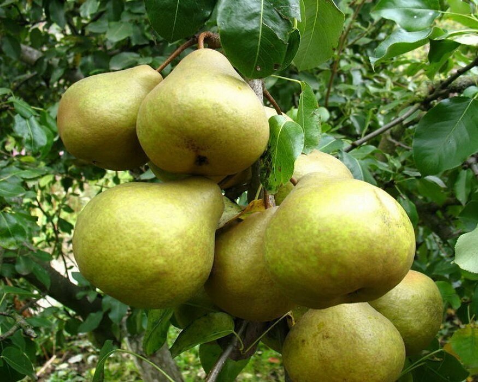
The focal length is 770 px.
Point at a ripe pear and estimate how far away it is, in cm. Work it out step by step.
Position in the image: (149, 240)
Edge pixels: (78, 266), (221, 213)
Size in pixels = sqrt((221 - 78)^2 + (266 - 213)^2) = 153 px
Real size ≈ 8.9 cm
Depth = focal length * real size / size in pixels = 770 * 8.9 / 153 = 44.8 cm
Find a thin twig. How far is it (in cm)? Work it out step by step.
Position in the image: (177, 53)
Edge pixels: (156, 71), (196, 36)
Size in pixels = sqrt((196 - 156)^2 + (71 - 36)^2) = 53 px
Real size ≈ 3.5 cm
Depth = focal length * real size / size in pixels = 770 * 3.5 / 53 = 50.8 cm
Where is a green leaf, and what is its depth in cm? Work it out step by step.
Position in the image: (281, 152)
Edge pixels: (271, 192), (288, 121)
Size in pixels = sqrt((288 - 271)^2 + (192 - 121)^2) = 73 px
Real size ≈ 4.5 cm
Depth = focal length * real size / size in pixels = 770 * 4.5 / 73 = 47.5 cm
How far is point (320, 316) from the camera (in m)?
0.49
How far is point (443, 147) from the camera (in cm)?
57.7
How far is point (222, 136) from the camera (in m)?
0.44
